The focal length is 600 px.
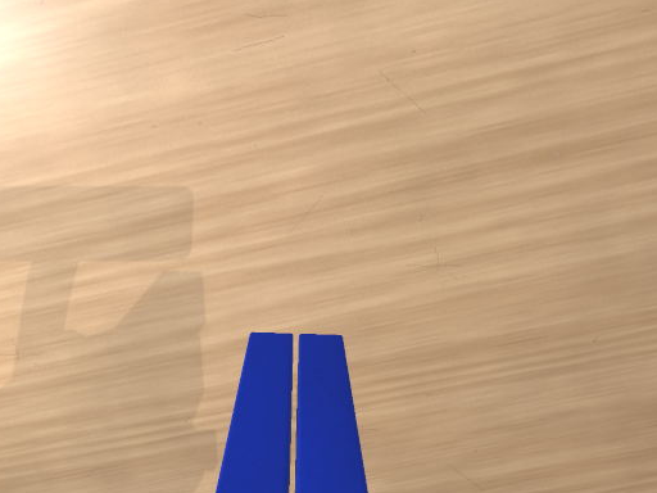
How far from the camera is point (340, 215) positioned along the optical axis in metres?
0.218

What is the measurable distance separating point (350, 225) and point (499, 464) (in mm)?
128

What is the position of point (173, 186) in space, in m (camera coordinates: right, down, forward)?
(-0.055, -0.021, 0.209)

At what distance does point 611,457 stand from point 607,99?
153 mm

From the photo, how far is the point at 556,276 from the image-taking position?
0.234 m

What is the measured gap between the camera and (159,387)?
0.784 ft

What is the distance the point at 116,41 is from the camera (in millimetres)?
189

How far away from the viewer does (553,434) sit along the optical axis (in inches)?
10.29

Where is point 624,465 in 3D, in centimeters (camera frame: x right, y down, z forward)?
(12.6, 9.3, 27.0)

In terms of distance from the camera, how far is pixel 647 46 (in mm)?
204

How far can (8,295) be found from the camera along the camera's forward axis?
0.219 meters

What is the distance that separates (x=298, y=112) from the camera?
20.3cm

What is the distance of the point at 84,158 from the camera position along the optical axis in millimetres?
202

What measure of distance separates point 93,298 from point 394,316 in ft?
0.381

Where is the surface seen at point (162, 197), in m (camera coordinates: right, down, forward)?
(-0.060, -0.018, 0.210)
